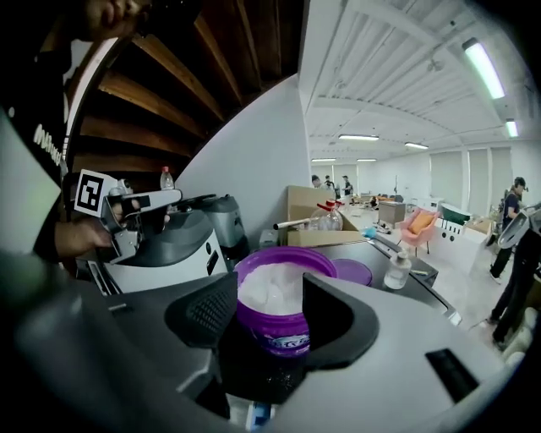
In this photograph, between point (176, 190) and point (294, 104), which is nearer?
point (176, 190)

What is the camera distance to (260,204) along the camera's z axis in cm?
147.5

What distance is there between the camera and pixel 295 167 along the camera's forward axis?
1392mm

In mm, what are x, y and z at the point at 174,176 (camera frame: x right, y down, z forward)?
(-1217, -459, 1354)

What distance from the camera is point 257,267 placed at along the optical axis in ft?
0.736

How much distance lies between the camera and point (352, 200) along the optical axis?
518.0cm

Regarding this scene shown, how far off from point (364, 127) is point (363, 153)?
86.63 inches

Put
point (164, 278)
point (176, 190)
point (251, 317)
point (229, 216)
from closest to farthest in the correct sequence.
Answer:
point (251, 317) < point (176, 190) < point (164, 278) < point (229, 216)

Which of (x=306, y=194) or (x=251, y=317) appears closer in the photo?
(x=251, y=317)

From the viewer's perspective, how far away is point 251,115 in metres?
1.222

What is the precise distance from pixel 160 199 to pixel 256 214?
4.332 feet

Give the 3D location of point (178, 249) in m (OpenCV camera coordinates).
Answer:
(-0.280, 0.110, 0.330)

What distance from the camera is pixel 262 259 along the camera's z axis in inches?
9.37

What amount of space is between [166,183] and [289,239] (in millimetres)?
733

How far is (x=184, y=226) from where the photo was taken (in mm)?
376

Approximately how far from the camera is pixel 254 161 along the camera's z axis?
1.366 meters

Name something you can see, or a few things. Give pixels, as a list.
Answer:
- tub (286, 340)

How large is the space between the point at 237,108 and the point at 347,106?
1.849 metres
